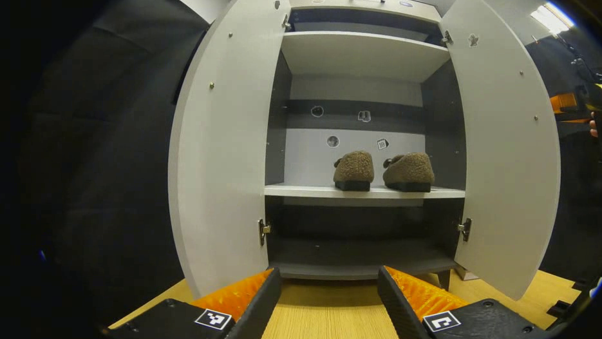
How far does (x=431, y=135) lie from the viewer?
0.571m

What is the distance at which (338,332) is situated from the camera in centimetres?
25.8

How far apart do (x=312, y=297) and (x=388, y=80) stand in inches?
31.78

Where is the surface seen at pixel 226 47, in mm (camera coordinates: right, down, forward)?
(-107, -180, 213)

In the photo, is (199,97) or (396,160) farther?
(396,160)

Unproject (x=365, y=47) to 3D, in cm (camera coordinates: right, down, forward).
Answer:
(15.9, -39.3, 46.3)

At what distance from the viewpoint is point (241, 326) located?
67 mm

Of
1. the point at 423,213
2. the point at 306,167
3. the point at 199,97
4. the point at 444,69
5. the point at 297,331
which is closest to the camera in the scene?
the point at 199,97

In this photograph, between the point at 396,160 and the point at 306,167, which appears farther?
the point at 306,167

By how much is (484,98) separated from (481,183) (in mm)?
204

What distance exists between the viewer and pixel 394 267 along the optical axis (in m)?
0.354

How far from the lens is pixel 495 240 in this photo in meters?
0.223

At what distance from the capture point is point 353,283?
0.433 m

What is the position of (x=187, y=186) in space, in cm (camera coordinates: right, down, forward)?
(-11.4, 1.7, 18.4)

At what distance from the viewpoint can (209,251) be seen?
20.8 cm

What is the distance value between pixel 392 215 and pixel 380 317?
14.35 inches

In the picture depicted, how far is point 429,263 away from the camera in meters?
0.346

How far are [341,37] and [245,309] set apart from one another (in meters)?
0.605

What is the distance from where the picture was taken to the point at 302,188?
435 millimetres

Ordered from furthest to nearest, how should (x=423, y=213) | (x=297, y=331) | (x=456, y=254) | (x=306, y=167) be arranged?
(x=306, y=167), (x=423, y=213), (x=456, y=254), (x=297, y=331)

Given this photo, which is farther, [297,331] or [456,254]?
[456,254]

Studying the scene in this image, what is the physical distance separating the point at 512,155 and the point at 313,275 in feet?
1.468

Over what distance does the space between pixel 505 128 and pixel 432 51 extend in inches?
13.20
